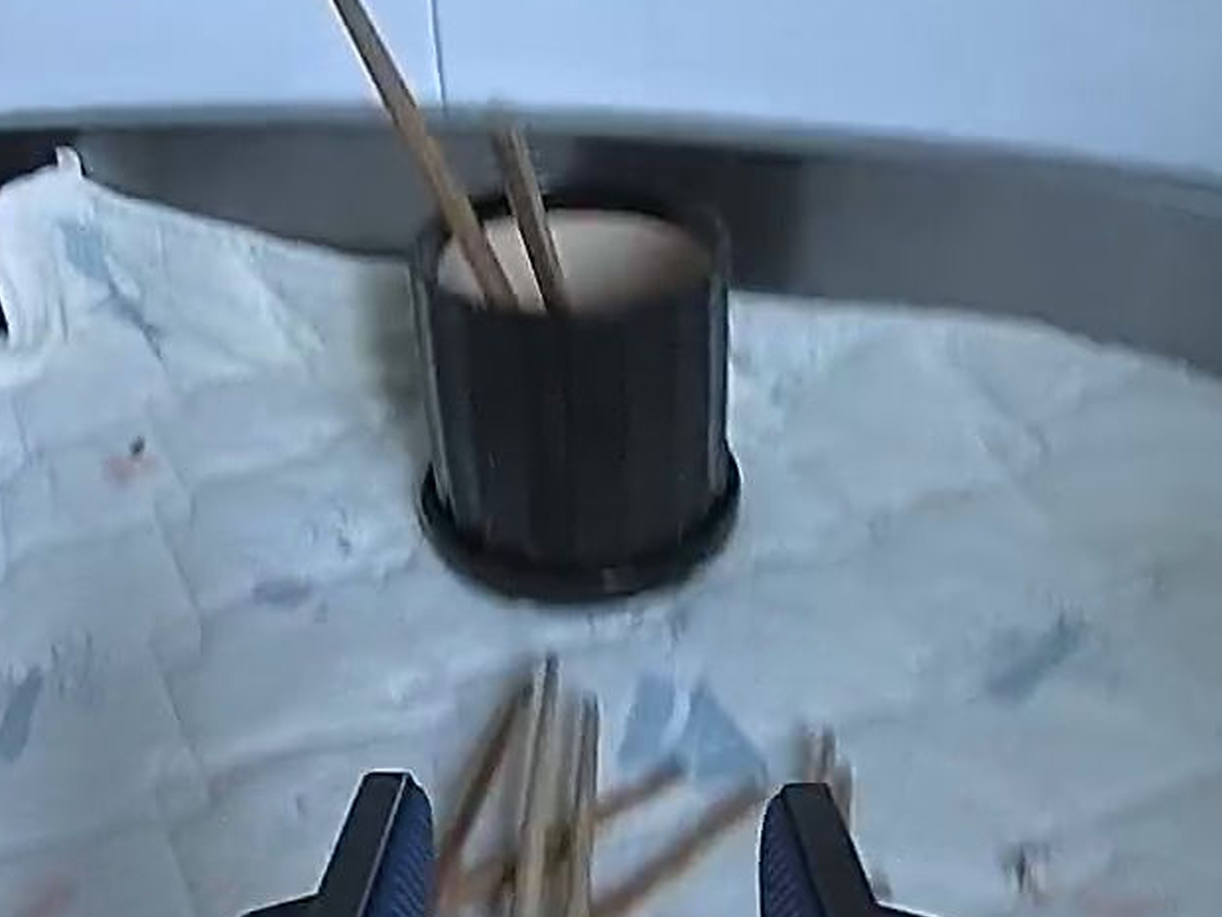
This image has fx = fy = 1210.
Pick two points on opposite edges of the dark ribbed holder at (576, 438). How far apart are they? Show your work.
Physical span ≈ 14.7 cm
Edges: (569, 192), (582, 602)
Apparent span = √((582 − 569)² + (602 − 192)²) = 410 px
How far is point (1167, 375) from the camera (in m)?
0.422
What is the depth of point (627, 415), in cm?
36.8
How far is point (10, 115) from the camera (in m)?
0.550
